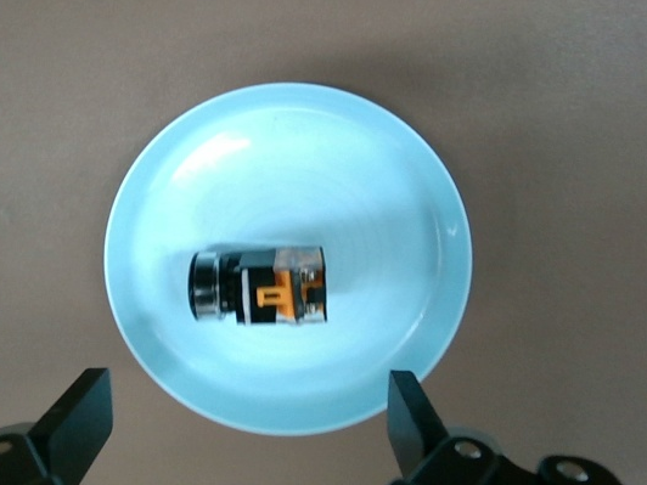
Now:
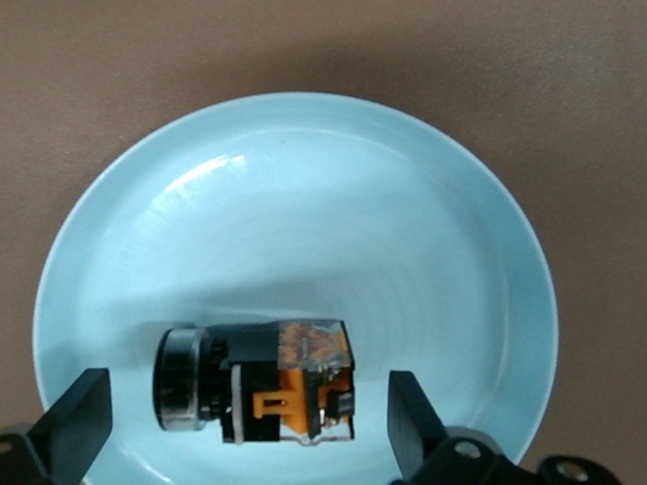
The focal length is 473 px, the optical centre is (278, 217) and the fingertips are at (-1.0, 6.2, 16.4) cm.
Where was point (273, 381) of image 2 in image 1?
[270, 280]
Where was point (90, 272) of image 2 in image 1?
[142, 214]
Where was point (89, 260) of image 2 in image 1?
[141, 206]
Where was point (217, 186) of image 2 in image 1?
[230, 151]
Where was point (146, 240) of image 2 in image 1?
[181, 190]
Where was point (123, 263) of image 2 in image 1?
[164, 208]
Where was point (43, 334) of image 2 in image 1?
[111, 258]
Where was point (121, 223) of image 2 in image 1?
[162, 178]
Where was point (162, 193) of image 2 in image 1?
[190, 158]
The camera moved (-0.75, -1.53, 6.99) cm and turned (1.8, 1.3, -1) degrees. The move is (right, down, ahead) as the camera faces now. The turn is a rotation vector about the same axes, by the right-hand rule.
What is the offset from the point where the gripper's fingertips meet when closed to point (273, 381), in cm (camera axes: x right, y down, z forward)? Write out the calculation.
In image 1: (270, 280)
Lens distortion: small
Corrected for the turn = (270, 280) rotated by (-1.8, -1.3, 1) degrees = (258, 295)
Disparity in y = 295 - 381 = -86 px
Pixels from centre = 295 - 217 = 78 px
Depth = (focal length * move down - pixels from centre * move ahead) / disparity = (473 * (-1.53) - 78 * 6.99) / (-86) = (-723.69 - 545.22) / (-86) = -1268.91 / (-86) = 14.8 cm
Right of the camera = (x - centre x) * depth / focal length = (273 - 278) * 14.8 / 473 = -0.2 cm
Down from the camera = (y - centre y) * depth / focal length = (381 - 217) * 14.8 / 473 = 5.1 cm
Offset = (right, down, depth) - fingertips = (-0.2, 5.1, 14.8) - (-1.0, 6.2, 16.4) = (0.8, -1.1, -1.6) cm
Between the fingers? maybe
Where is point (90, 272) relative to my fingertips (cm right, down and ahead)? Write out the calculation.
In image 1: (142, 214)
Lens distortion: small
Corrected for the turn = (142, 214) rotated by (-1.8, -1.3, 1) degrees = (130, 226)
Disparity in y = 226 - 272 = -46 px
Pixels from centre = 226 - 217 = 9 px
Depth = (focal length * move down - pixels from centre * move ahead) / disparity = (473 * (-1.53) - 9 * 6.99) / (-46) = (-723.69 - 62.91) / (-46) = -786.6 / (-46) = 17.1 cm
Right of the camera = (x - centre x) * depth / focal length = (90 - 278) * 17.1 / 473 = -6.8 cm
Down from the camera = (y - centre y) * depth / focal length = (272 - 217) * 17.1 / 473 = 2.0 cm
Offset = (right, down, depth) - fingertips = (-6.8, 2.0, 17.1) - (-1.0, 6.2, 16.4) = (-5.8, -4.2, 0.7) cm
Between the fingers? no
